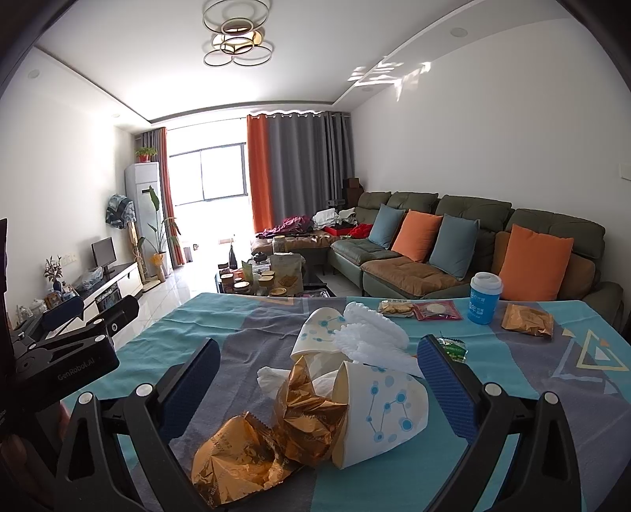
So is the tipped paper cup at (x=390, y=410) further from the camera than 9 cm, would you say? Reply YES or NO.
YES

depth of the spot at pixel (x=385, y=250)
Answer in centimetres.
206.3 cm

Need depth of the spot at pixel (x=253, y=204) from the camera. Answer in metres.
3.621 m

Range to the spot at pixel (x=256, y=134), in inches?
130.8 in

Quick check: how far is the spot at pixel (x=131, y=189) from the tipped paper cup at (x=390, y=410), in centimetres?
388.1 cm

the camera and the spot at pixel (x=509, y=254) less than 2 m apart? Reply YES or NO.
YES

